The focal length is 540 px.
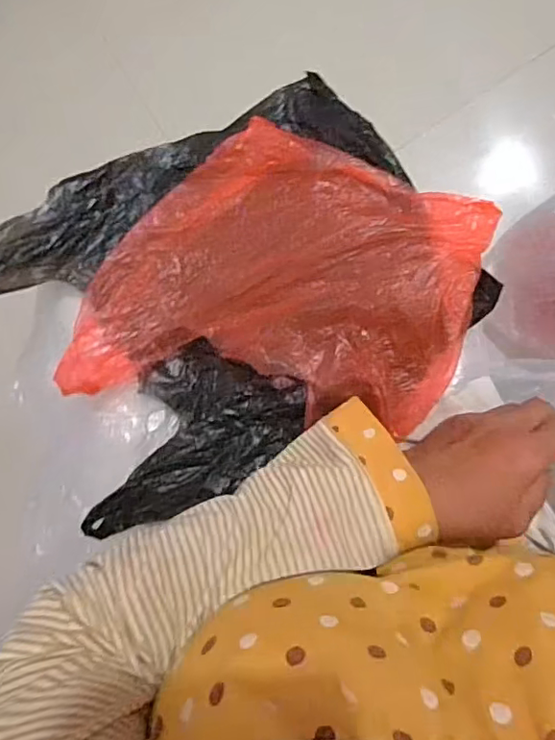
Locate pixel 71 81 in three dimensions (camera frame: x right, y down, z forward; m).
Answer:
(-0.505, -0.711, 1.279)

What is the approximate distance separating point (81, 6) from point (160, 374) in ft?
3.771

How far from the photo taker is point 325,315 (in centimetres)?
39.3

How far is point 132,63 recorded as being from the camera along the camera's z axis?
4.133ft

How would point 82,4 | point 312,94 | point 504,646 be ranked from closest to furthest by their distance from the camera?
1. point 504,646
2. point 312,94
3. point 82,4

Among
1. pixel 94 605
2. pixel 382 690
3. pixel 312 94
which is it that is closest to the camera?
pixel 382 690

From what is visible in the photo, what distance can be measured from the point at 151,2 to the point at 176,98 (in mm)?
224

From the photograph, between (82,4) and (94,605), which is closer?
(94,605)

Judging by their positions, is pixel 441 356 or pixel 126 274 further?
pixel 126 274

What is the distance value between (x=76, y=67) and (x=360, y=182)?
118.6 centimetres

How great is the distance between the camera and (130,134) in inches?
54.73

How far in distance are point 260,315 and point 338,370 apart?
0.073 m

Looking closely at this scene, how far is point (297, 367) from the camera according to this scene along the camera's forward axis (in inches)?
15.74

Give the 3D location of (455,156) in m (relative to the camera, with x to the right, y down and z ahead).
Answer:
(0.487, -0.588, 1.388)

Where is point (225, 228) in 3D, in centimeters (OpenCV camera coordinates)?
(-4.2, -11.5, 42.4)

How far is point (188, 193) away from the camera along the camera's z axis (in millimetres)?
429

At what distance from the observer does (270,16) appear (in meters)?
1.193

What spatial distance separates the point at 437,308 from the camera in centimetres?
36.6

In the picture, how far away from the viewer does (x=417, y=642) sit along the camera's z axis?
0.275 meters

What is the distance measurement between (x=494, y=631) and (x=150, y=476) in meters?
0.250

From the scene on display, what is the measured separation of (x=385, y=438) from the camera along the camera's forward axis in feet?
1.157

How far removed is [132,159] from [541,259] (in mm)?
589

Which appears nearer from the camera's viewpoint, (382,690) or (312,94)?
(382,690)
